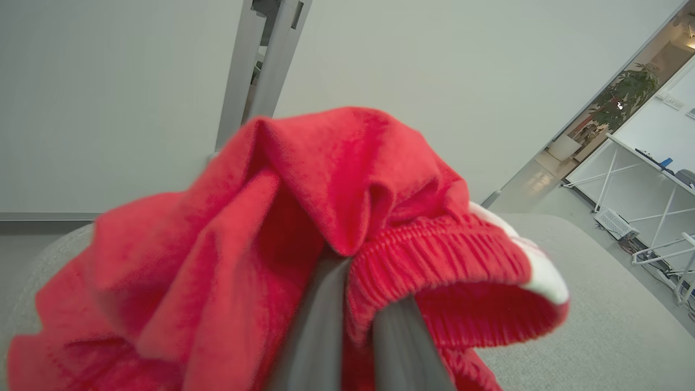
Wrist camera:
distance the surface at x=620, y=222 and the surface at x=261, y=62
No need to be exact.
320 centimeters.
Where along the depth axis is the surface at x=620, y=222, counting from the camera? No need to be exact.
227 centimeters.
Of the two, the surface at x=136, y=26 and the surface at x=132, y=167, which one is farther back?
The surface at x=132, y=167.
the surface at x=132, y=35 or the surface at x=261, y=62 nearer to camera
The surface at x=132, y=35.
